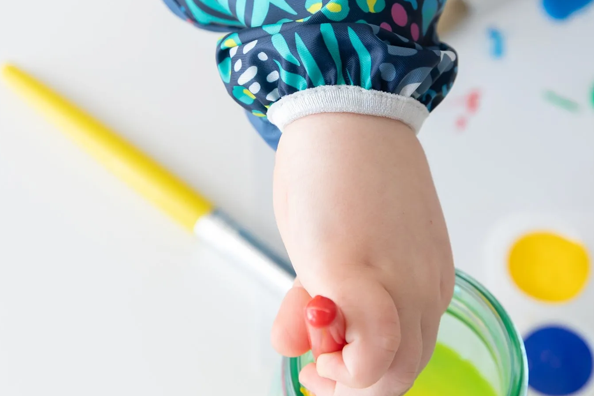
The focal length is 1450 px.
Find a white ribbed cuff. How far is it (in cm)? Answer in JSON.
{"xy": [346, 105], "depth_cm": 44.1}
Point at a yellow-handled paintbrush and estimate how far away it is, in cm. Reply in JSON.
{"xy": [151, 181], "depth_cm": 58.4}
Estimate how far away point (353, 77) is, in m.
0.45
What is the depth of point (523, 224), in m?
0.58
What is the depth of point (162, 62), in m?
0.63
